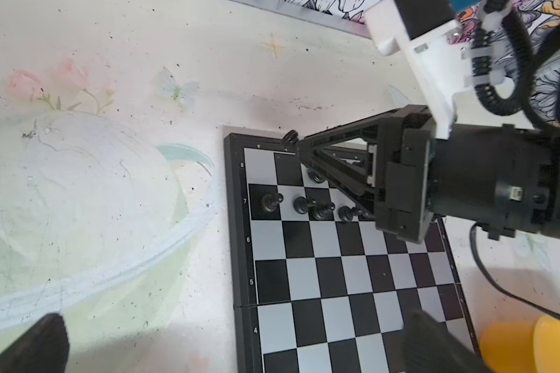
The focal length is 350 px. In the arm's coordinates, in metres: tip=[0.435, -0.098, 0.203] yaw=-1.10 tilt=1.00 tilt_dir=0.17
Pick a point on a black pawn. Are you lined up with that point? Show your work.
Black pawn: pixel (271, 198)
Going straight down, the gripper lands at: (122, 331)
Offset right in the picture: about 0.116 m
Offset up in the picture: about 0.100 m
Picture right, in the arm's axes = (cos(yaw), sin(yaw)) = (cos(-1.10), sin(-1.10)) = (0.454, -0.891)
Picture up, in the arm's axes = (-sin(yaw), cos(yaw)) = (0.891, 0.454)
Move = offset right * picture right + offset up * picture up = 0.116 * (0.454, -0.891) + 0.100 * (0.891, 0.454) = (0.142, -0.058) m
Target = tip + move = (0.435, -0.098) + (0.142, -0.058) = (0.577, -0.156) m
Length of the move = sqrt(0.142^2 + (-0.058)^2) = 0.153 m
Lined up (within 0.02 m)? 0.153 >= 0.02, so no
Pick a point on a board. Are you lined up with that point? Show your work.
Board: pixel (329, 282)
Going straight down, the gripper lands at: (122, 331)
Offset right in the picture: about 0.178 m
Offset up in the picture: about 0.034 m
Picture right, in the arm's axes = (cos(yaw), sin(yaw)) = (cos(-1.10), sin(-1.10)) = (0.454, -0.891)
Picture up, in the arm's axes = (-sin(yaw), cos(yaw)) = (0.891, 0.454)
Move = offset right * picture right + offset up * picture up = 0.178 * (0.454, -0.891) + 0.034 * (0.891, 0.454) = (0.111, -0.143) m
Target = tip + move = (0.435, -0.098) + (0.111, -0.143) = (0.546, -0.241) m
Length of the move = sqrt(0.111^2 + (-0.143)^2) = 0.181 m
Lined up (within 0.02 m)? 0.181 >= 0.02, so no
